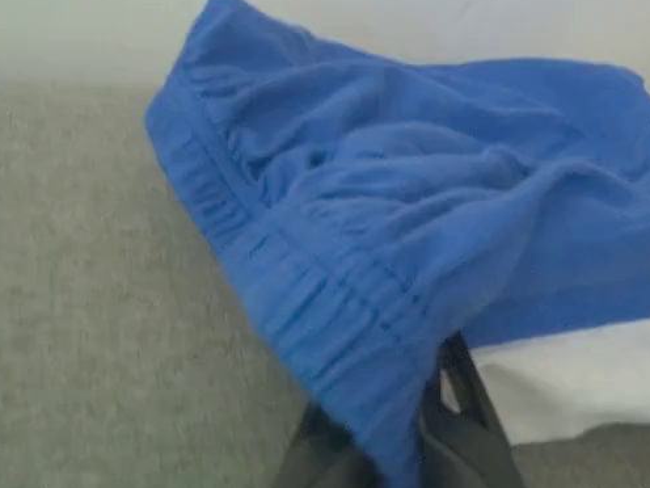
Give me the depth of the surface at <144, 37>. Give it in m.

Around 0.345 m.

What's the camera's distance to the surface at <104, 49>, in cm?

It's 34.8 cm away.

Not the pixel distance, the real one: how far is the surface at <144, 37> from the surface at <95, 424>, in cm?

They're about 23.5 cm apart.

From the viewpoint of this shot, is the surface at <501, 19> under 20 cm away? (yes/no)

No.

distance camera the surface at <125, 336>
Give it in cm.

Approximately 18.8 cm.

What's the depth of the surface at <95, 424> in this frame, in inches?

That's 6.6 in.

